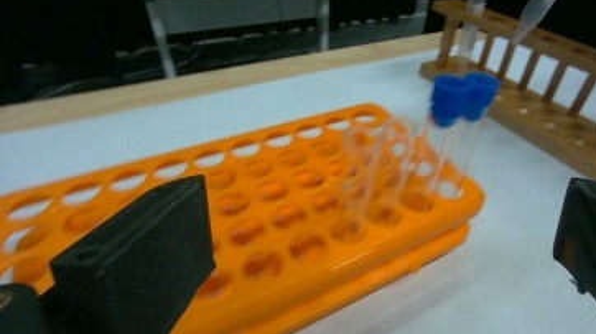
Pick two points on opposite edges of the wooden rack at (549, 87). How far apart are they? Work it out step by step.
Real size ≈ 9.0 cm
Opposite edges: (530, 140), (567, 39)
Size in the image = √((567 - 530)² + (140 - 39)²) = 108 px
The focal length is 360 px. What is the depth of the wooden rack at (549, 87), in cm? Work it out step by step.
Depth = focal length · real size / size in the image = 360 · 9.0 / 108 = 30.0 cm
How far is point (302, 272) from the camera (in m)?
0.160
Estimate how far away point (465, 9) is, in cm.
36.4
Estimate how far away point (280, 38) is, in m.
2.125
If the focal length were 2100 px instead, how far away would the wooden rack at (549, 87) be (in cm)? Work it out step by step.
Depth = focal length · real size / size in the image = 2100 · 9.0 / 108 = 175.0 cm
